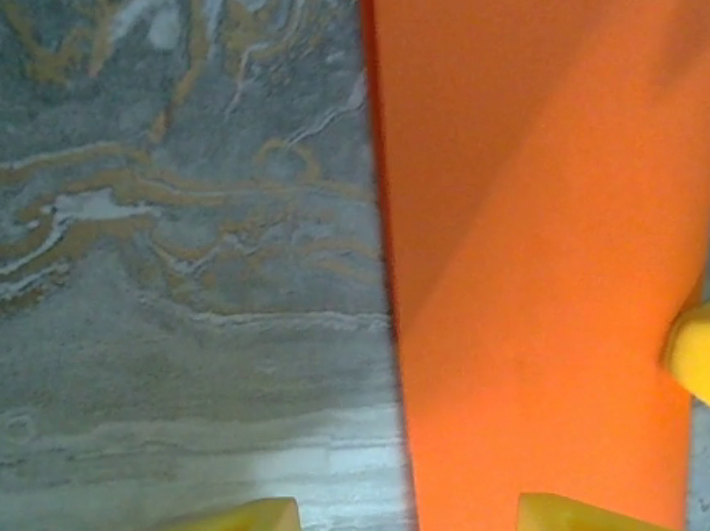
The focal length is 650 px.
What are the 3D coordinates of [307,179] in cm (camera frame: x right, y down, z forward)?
(-0.6, -1.2, 9.1)

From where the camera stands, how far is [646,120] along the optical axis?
0.132 metres

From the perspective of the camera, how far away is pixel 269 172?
87 mm

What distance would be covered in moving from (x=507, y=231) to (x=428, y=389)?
0.104 feet

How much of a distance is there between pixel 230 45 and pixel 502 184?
0.053 m

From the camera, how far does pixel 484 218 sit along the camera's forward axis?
111 millimetres

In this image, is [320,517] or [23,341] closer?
[23,341]

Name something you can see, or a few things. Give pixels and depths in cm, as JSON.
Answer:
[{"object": "paper", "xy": [550, 223], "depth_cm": 12.1}]

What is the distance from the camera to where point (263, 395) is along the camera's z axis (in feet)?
0.310

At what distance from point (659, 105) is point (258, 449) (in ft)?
0.350

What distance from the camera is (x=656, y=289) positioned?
0.487ft

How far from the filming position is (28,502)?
7.9 cm

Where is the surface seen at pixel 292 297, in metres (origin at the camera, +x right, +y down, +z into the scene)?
(-0.009, 0.005, 0.094)

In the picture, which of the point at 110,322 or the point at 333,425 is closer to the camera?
the point at 110,322

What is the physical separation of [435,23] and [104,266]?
0.192ft

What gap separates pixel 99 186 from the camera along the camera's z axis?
7.6 centimetres

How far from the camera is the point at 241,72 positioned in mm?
82
